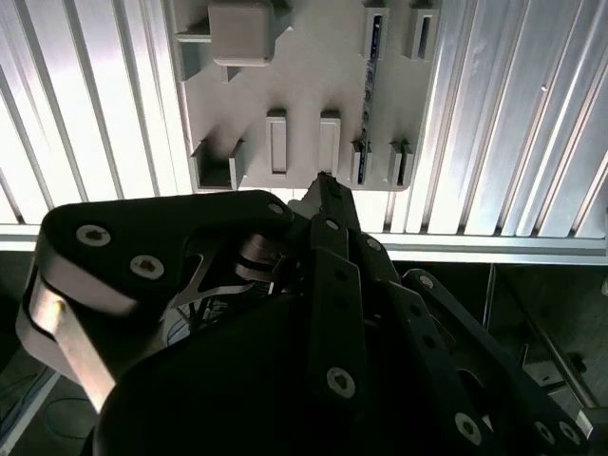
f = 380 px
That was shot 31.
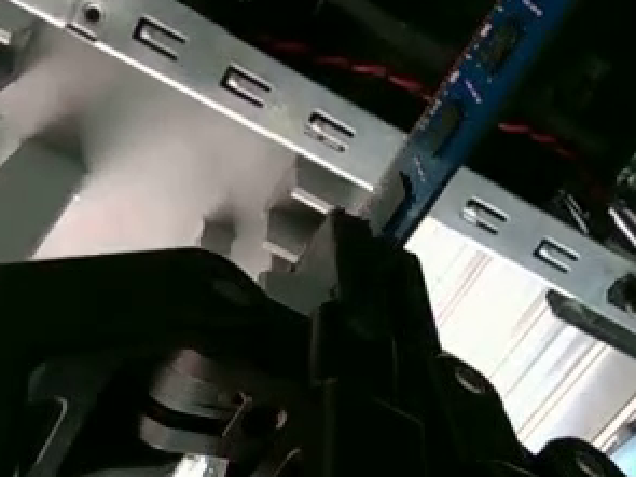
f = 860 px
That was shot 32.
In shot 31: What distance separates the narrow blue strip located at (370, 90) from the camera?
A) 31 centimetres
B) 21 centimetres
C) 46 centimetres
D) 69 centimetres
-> A
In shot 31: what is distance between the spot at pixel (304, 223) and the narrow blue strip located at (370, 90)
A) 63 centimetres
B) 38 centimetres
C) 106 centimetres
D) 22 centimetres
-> D
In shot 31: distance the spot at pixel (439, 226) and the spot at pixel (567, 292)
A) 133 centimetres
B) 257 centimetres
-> A
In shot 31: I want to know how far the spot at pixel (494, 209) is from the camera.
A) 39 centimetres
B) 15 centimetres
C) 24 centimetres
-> A
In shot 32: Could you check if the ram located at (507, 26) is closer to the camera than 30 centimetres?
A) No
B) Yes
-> B
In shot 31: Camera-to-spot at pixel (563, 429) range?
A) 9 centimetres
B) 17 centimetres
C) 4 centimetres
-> A
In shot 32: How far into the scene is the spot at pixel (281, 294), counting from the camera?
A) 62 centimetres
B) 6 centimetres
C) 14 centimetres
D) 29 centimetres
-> C
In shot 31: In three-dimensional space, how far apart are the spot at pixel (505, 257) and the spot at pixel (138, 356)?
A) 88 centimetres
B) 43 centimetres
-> B
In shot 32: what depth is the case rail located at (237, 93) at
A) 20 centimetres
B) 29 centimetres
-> A
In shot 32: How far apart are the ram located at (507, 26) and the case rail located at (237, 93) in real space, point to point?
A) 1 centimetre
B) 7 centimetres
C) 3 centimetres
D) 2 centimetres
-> B
